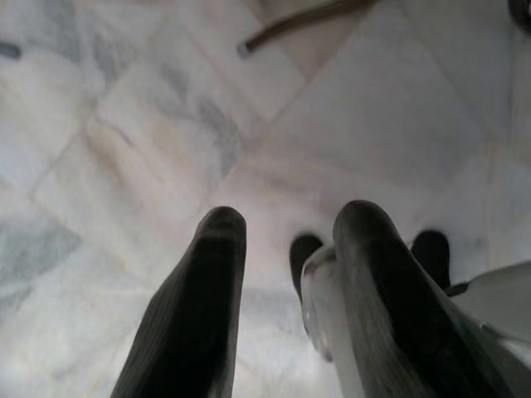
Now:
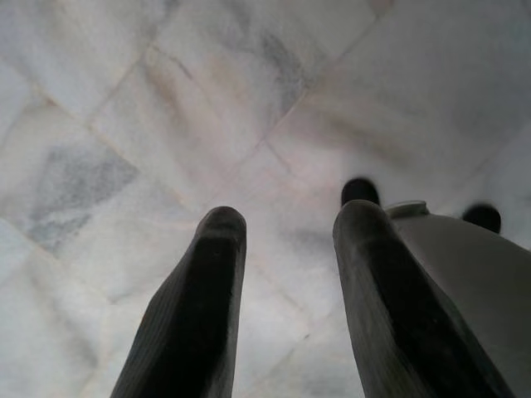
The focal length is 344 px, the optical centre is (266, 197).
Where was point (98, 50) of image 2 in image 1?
[40, 123]
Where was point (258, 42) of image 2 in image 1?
[195, 109]
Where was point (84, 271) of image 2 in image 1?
[25, 347]
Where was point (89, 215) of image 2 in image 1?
[31, 288]
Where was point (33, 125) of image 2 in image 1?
out of view
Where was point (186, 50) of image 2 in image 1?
[126, 119]
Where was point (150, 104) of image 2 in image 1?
[92, 173]
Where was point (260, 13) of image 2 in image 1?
[197, 82]
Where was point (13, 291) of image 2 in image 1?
out of view
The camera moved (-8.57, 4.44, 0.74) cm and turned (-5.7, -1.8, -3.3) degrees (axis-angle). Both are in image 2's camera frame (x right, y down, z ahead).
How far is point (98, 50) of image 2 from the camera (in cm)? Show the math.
Match in image 1: (40, 123)
Lens distortion: small
Without the rotation = (40, 123) rotated by (5.7, 1.8, 3.3) degrees = (55, 75)
Shift in x = 55 - 98 = -43 px
Pixels from centre = 55 - 266 = -211 px
Depth = (focal length · move right - pixels from centre · move ahead) / shift = (344 · (-8.57) - (-211) · 0.74) / (-43) = (-2948.08 - (-156.14)) / (-43) = -2791.94 / (-43) = 64.9 cm
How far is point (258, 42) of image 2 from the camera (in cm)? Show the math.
Match in image 1: (195, 109)
Lens distortion: small
Without the rotation = (195, 109) rotated by (5.7, 1.8, 3.3) degrees = (210, 68)
Shift in x = 210 - 258 = -48 px
Pixels from centre = 210 - 266 = -56 px
Depth = (focal length · move right - pixels from centre · move ahead) / shift = (344 · (-8.57) - (-56) · 0.74) / (-48) = (-2948.08 - (-41.44)) / (-48) = -2906.64 / (-48) = 60.6 cm
